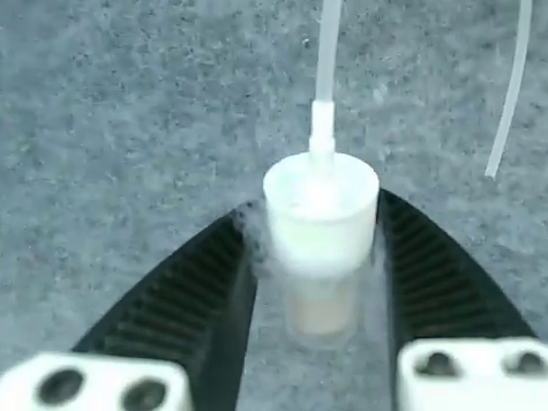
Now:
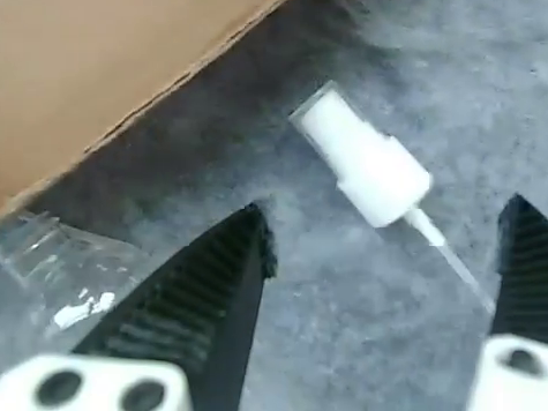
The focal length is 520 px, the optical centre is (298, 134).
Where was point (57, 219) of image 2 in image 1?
out of view
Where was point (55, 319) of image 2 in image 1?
out of view
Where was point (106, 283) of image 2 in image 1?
out of view
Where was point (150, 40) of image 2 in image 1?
out of view
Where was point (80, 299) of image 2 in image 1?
out of view
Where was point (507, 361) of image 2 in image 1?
on the gripper
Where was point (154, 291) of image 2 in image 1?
on the gripper
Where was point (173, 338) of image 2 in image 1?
on the gripper
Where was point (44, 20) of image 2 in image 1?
out of view
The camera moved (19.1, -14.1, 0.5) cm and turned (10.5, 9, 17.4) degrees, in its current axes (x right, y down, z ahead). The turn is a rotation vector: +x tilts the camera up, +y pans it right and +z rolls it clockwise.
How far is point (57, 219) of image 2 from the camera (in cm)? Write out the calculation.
Same point in image 1: out of view, so can't triangulate
Depth by eye ≈ 15.9 cm
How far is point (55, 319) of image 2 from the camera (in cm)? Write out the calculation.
Same point in image 1: out of view, so can't triangulate
Depth by eye ≈ 16.3 cm
